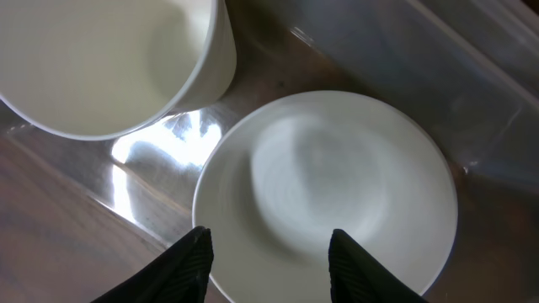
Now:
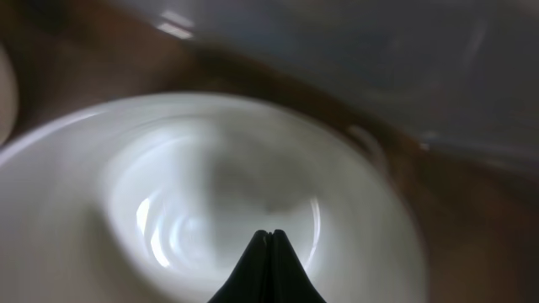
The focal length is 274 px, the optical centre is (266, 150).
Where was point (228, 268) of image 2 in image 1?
[320, 220]
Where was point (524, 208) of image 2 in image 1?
out of view
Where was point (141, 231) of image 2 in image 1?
[272, 177]
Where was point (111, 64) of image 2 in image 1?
[295, 66]
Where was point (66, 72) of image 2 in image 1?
[268, 65]
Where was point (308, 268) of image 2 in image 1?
[375, 238]
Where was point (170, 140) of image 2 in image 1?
[312, 122]
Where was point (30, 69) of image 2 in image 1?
[249, 59]
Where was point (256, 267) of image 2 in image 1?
on the gripper
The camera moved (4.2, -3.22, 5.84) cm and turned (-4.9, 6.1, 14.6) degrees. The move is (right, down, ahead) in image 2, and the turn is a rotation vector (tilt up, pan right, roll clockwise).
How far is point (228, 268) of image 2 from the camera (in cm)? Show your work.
Match in image 1: (320, 220)
Lens distortion: small
With the camera's turn undone = (320, 220) rotated by (4.9, -6.1, -14.6) degrees = (302, 183)
Shift in y = 183 - 268 = -85 px
Pixels from centre = 183 - 150 = 33 px
Depth = (focal length * move down - pixels from centre * move ahead) / shift = (274 * (-3.22) - 33 * 5.84) / (-85) = (-882.28 - 192.72) / (-85) = -1075 / (-85) = 12.6 cm
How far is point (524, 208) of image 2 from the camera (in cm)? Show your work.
Match in image 1: out of view, so can't triangulate
Estimated depth: about 14.1 cm
